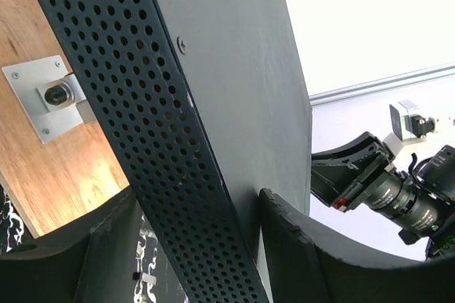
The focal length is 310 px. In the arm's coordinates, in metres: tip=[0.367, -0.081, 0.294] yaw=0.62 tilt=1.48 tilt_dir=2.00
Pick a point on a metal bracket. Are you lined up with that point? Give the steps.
Metal bracket: at (45, 97)
Spot straight below the gripper: left of the picture
Gap right in the picture ≈ 0.065 m
Gap up in the picture ≈ 0.199 m
Picture right, in the arm's axes = (cos(yaw), sin(yaw)) = (cos(0.62), sin(0.62)) = (0.814, 0.581)
Picture up, in the arm's axes = (-sin(yaw), cos(yaw)) = (-0.581, 0.814)
Move = gap right × picture right + gap up × picture up = 0.065 × (0.814, 0.581) + 0.199 × (-0.581, 0.814) = (-0.063, 0.200) m
New position = tip + move = (0.367, -0.081) + (-0.063, 0.200) = (0.304, 0.119) m
Length of the move = √((-0.063)² + 0.200²) = 0.210 m
Lined up (within 0.02 m)? 0.210 ≥ 0.02, so no
